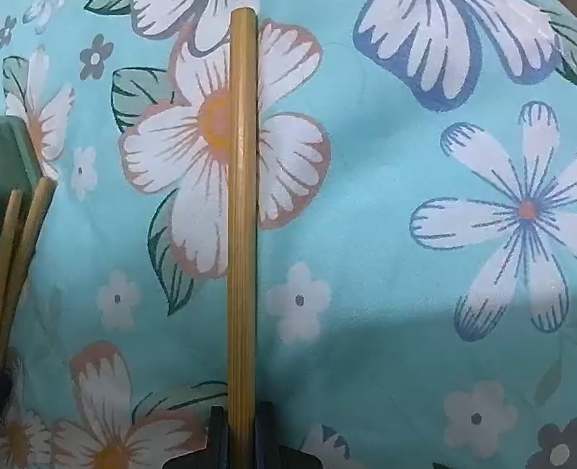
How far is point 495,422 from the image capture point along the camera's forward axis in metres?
0.086

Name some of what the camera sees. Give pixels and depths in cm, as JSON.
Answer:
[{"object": "cloth", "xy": [490, 308], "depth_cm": 8.8}]

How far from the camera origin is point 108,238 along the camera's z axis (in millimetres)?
129

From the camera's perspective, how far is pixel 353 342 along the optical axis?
0.322ft

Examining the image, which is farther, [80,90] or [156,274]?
[80,90]

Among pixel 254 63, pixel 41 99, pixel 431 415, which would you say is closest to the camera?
pixel 431 415

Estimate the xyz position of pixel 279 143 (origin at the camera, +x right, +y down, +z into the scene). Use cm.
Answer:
(-0.2, -2.3, 10.9)

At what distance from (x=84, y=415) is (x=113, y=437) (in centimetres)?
1.5

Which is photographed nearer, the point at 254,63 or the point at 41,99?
the point at 254,63

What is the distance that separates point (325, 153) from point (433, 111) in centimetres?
2.8

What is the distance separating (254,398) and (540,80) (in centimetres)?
10.5

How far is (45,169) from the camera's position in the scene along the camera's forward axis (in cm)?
14.7

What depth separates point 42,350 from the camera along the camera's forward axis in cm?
14.0

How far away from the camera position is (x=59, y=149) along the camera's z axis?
0.471 ft

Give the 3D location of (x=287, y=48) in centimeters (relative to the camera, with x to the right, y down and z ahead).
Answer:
(0.1, -4.9, 10.9)

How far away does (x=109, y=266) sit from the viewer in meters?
0.128

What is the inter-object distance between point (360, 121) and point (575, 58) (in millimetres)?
59

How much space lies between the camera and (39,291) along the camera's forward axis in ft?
0.467
